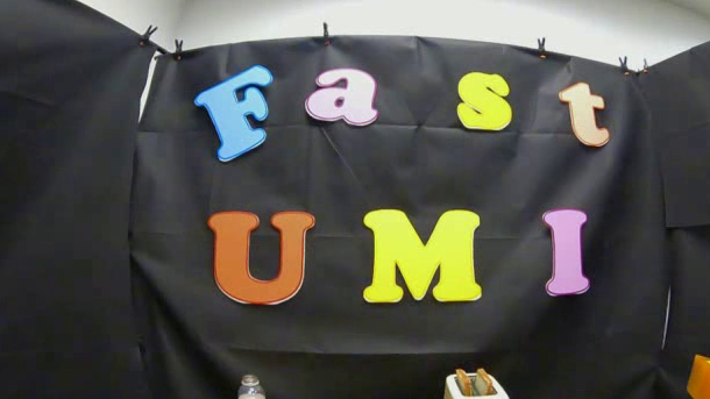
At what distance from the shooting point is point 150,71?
3.685 ft

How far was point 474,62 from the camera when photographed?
45.78 inches

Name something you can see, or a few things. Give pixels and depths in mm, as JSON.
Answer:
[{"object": "small bottle", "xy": [250, 394], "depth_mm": 648}]

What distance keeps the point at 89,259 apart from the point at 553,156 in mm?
1385

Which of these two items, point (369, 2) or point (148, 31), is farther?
point (369, 2)

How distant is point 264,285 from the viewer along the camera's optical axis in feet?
3.22

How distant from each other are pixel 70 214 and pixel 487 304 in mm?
1168

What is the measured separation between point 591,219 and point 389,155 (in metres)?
0.65

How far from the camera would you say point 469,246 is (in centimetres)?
102.2

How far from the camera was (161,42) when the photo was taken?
3.883ft

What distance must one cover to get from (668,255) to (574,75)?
0.78 m

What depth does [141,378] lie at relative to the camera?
2.800 feet

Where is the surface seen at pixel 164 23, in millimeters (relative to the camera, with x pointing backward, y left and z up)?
(-1284, 807, 893)

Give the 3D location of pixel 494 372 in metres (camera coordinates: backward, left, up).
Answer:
(-0.884, -0.393, -0.542)

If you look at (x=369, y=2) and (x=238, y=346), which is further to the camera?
(x=369, y=2)

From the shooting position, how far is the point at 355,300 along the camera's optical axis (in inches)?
38.58

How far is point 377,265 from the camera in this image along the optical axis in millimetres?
1005
